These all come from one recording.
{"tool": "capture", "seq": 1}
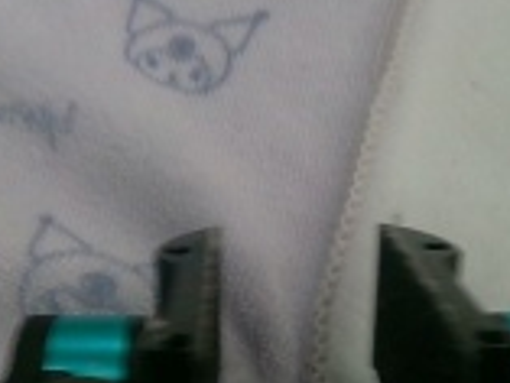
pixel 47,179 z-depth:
11.7 centimeters
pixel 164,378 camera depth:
7.1 centimeters
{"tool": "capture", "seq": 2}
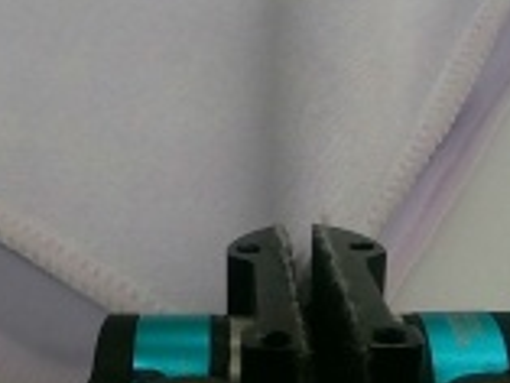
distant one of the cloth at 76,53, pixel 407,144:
The cloth at 76,53
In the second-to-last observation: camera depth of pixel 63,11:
14.3 centimeters
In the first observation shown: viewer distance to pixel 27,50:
13.6 centimeters
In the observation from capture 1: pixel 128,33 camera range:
14.0 centimeters
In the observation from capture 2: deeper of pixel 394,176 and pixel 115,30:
Pixel 115,30
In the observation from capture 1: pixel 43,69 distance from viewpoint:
13.2 centimeters
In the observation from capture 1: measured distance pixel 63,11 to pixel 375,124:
6.6 centimeters
